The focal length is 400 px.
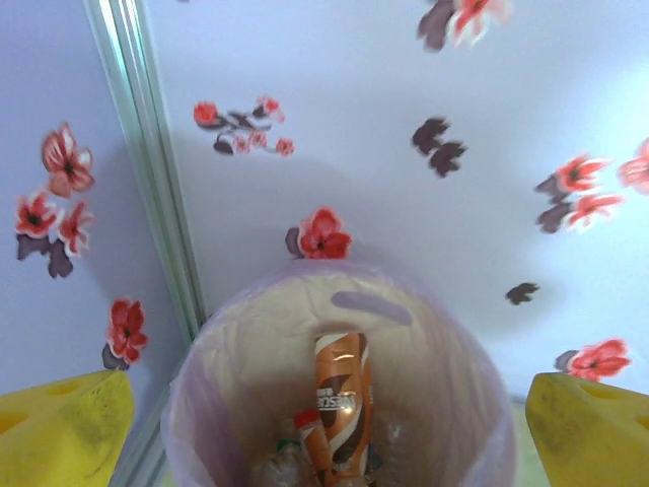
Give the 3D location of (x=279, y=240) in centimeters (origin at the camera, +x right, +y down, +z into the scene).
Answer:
(-6.1, -0.3, 53.7)

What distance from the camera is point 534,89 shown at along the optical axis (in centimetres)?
35.8

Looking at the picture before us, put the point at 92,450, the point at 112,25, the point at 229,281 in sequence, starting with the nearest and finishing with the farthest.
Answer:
the point at 92,450 → the point at 112,25 → the point at 229,281

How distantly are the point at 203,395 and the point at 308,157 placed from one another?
0.266 meters

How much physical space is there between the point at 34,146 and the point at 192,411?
25.3 cm

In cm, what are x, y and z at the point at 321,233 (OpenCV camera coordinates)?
(-0.3, -1.2, 51.4)

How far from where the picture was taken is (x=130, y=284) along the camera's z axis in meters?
0.502

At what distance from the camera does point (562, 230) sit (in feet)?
1.442

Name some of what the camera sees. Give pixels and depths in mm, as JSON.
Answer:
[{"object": "orange-brown bottle", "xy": [340, 401], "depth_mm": 391}]

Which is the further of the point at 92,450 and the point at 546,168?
the point at 546,168

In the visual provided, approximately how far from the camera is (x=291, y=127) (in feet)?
1.410

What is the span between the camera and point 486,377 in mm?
318

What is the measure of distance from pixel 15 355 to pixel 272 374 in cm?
25.4

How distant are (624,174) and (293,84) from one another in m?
0.339

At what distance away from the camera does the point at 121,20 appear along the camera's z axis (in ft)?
1.219

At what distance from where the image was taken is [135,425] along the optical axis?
0.570 metres

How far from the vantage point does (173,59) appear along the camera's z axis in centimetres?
40.8
